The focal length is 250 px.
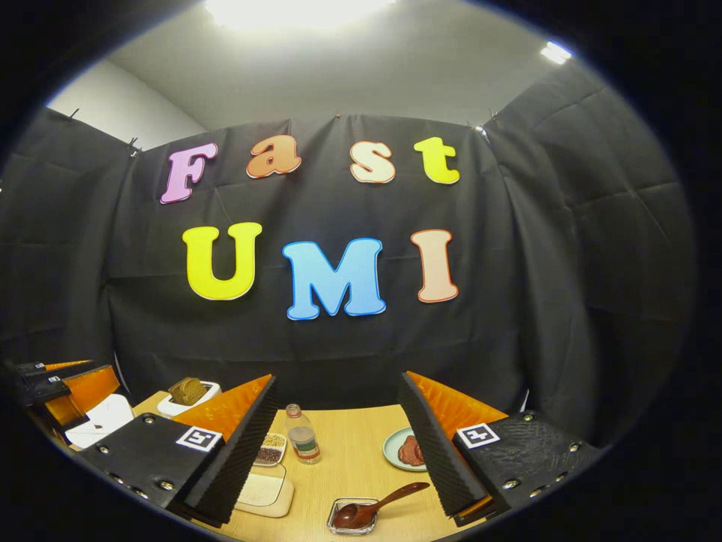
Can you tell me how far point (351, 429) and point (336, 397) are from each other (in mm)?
224

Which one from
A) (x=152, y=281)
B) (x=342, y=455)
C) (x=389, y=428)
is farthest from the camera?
(x=152, y=281)

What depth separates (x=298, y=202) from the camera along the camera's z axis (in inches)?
32.30

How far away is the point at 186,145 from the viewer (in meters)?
0.757

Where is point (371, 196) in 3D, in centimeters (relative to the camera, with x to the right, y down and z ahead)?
(4.2, -31.4, 86.9)

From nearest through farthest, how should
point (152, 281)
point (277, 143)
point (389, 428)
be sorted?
point (389, 428) < point (152, 281) < point (277, 143)

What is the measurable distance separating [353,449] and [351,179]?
995 mm

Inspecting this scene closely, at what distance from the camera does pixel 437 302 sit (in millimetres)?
838

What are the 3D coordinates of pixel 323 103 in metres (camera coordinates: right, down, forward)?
(-0.319, -1.937, 1.869)

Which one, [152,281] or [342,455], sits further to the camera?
[152,281]

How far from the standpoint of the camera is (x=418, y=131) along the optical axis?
0.972 meters

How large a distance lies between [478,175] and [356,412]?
1.183m

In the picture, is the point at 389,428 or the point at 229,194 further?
the point at 229,194

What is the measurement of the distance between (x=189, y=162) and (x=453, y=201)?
1167 millimetres

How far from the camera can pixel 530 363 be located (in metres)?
0.730

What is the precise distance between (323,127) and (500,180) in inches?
33.77

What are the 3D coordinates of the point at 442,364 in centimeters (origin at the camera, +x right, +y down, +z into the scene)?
(31.6, 39.5, 81.2)

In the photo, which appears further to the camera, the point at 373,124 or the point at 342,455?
the point at 373,124

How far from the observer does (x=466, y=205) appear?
91.3 centimetres

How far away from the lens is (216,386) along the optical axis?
0.509 metres

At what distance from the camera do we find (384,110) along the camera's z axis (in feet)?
6.571

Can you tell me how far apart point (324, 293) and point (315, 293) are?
31 millimetres

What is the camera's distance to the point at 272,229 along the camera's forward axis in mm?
793
